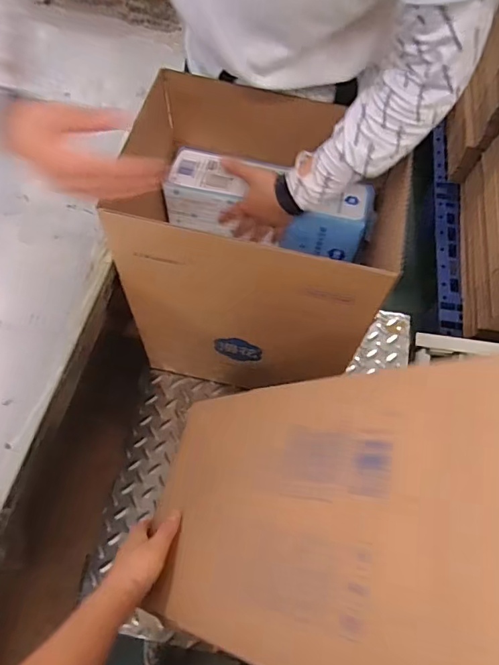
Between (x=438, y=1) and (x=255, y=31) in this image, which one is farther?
(x=255, y=31)

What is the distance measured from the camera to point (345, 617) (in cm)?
35.5

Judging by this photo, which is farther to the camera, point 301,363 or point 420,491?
point 301,363

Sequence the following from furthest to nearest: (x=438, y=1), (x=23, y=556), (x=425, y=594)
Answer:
1. (x=23, y=556)
2. (x=438, y=1)
3. (x=425, y=594)

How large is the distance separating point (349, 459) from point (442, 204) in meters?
1.388

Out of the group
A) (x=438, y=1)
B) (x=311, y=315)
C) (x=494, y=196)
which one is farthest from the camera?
(x=494, y=196)

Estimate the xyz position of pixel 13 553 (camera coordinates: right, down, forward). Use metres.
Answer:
(-0.492, 0.461, 1.015)

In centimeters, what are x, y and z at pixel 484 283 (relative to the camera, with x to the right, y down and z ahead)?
(63.5, -13.3, 131.4)

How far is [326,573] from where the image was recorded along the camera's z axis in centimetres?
38.9

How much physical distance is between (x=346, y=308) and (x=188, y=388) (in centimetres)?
42.1

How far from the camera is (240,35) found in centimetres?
54.9

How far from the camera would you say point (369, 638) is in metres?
0.335

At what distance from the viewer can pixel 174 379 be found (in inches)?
37.60

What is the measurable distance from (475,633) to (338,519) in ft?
0.438

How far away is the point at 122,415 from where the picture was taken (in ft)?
3.829

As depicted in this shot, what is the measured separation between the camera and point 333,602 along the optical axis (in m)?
0.369

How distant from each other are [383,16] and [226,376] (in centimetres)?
59.3

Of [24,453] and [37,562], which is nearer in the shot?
[24,453]

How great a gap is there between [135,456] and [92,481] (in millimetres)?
308

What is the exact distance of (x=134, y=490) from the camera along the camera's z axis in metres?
0.856

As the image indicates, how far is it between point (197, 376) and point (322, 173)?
46.1 cm

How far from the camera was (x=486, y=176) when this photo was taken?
1409 mm

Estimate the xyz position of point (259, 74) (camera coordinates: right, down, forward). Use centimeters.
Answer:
(1.2, -31.3, 59.0)
